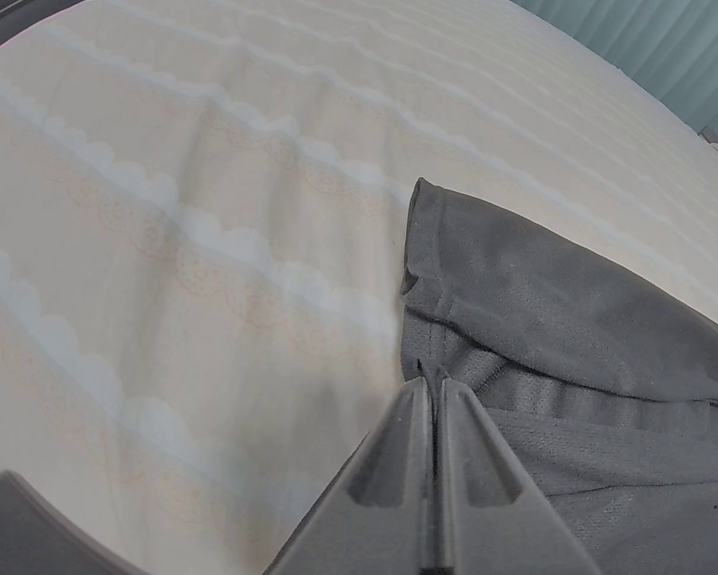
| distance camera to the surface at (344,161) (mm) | 176 |
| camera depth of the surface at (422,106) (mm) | 222 |
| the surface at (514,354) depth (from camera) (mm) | 130 |
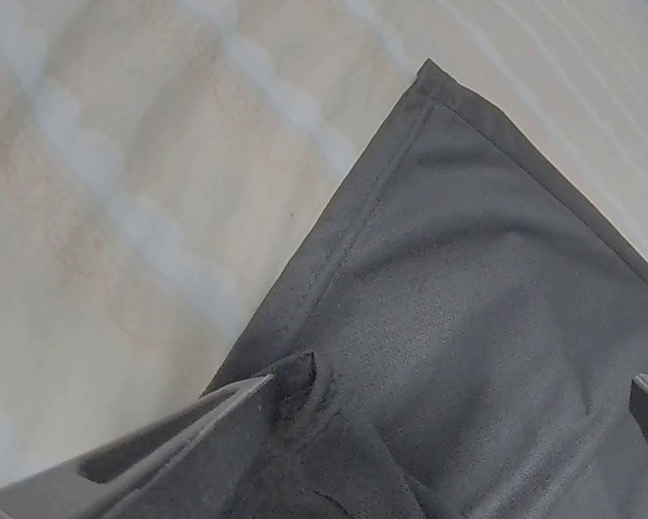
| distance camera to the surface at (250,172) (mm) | 148 |
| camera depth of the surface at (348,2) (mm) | 191 |
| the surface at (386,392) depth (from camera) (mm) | 137 |
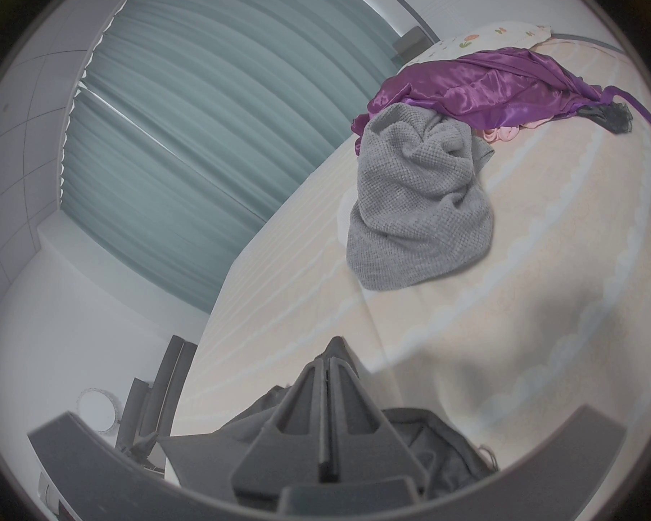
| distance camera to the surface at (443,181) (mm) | 132 |
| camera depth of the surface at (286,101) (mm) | 1018 |
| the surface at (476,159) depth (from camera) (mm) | 170 |
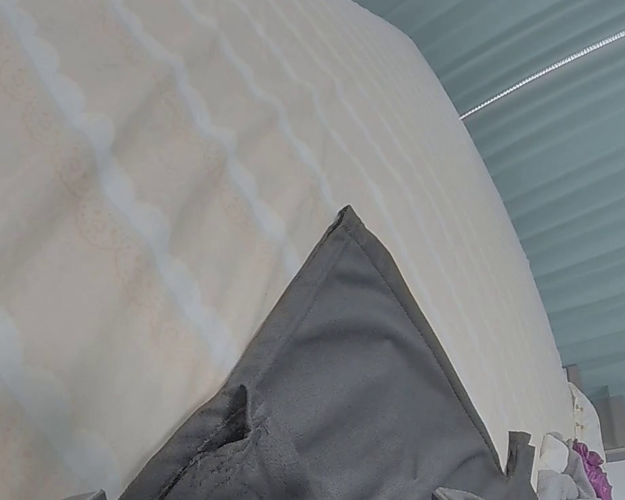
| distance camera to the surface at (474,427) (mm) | 319 |
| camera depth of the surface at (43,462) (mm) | 81 |
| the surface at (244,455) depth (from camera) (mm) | 128 |
